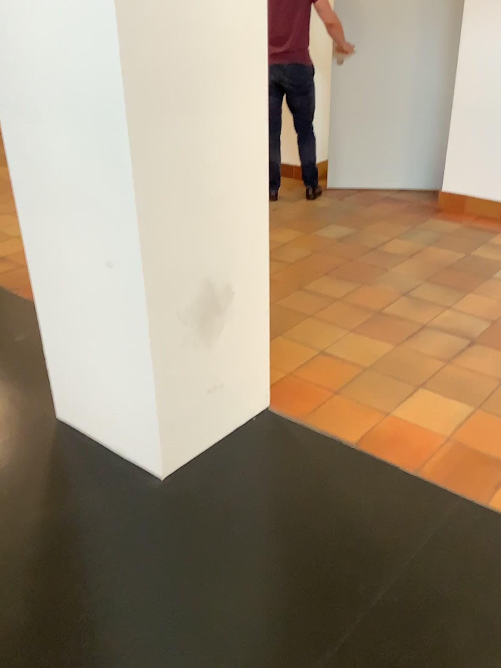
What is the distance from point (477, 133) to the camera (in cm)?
455

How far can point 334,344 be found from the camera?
312 centimetres

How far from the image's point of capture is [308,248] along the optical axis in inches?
165

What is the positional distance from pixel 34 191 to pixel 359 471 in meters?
1.42

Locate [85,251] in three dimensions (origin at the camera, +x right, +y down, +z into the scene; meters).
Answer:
(-0.52, -0.26, 2.12)

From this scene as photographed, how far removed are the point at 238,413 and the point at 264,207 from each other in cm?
79

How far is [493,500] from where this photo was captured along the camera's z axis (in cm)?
220

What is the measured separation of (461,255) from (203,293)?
2.36 meters

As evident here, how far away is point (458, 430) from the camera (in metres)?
2.54

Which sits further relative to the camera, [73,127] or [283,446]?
[283,446]

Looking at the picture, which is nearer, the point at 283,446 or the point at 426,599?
the point at 426,599

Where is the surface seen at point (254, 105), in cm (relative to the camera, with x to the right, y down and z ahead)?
(1, -72, 213)

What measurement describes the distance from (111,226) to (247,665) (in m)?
1.25

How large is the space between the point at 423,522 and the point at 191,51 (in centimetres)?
156

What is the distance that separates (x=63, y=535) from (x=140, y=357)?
1.97 ft

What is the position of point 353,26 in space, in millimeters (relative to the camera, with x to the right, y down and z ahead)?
(750, -2249, 4968)

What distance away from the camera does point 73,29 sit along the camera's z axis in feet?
5.82

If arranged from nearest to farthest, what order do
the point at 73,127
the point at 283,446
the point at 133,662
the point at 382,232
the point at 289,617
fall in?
the point at 133,662, the point at 289,617, the point at 73,127, the point at 283,446, the point at 382,232

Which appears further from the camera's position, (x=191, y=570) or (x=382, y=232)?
(x=382, y=232)

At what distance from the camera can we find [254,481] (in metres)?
2.31

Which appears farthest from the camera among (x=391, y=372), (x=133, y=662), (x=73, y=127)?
(x=391, y=372)

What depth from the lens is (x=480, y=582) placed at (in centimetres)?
190

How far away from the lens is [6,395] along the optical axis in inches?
110
